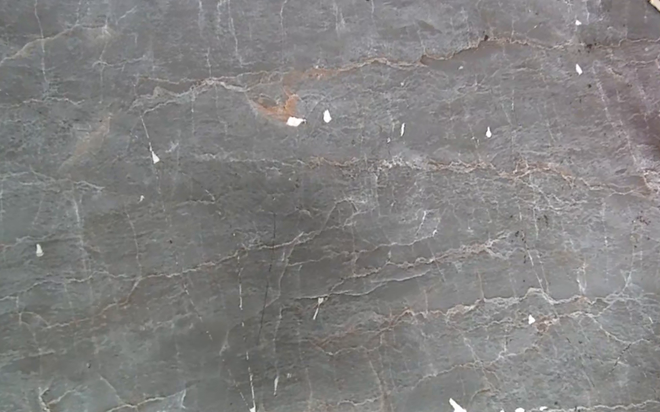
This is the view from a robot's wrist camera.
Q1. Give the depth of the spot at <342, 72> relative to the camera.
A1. The spot at <342, 72> sits about 211 millimeters away.

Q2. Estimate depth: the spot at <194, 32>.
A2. Roughly 214 millimeters from the viewpoint.

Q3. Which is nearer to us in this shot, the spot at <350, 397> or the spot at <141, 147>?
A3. The spot at <350, 397> is in front.

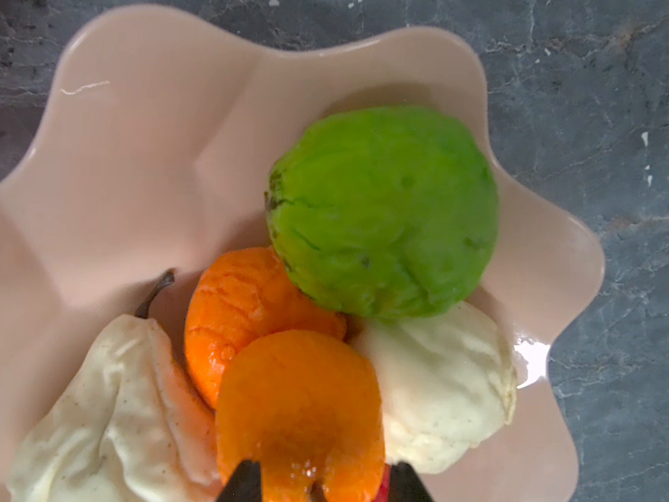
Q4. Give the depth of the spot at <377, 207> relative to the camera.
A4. The spot at <377, 207> sits about 105 millimeters away.

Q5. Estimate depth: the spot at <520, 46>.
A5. Roughly 211 millimeters from the viewpoint.

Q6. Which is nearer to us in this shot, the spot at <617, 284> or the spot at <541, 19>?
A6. The spot at <541, 19> is in front.

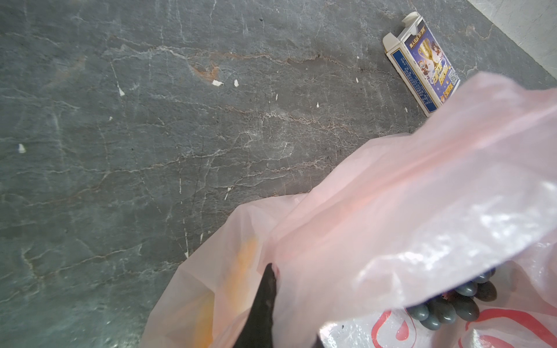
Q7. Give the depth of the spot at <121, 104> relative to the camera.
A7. The spot at <121, 104> sits about 120 millimeters away.

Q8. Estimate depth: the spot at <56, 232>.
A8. Roughly 102 millimeters from the viewpoint.

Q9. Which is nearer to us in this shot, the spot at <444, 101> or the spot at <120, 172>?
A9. The spot at <120, 172> is in front.

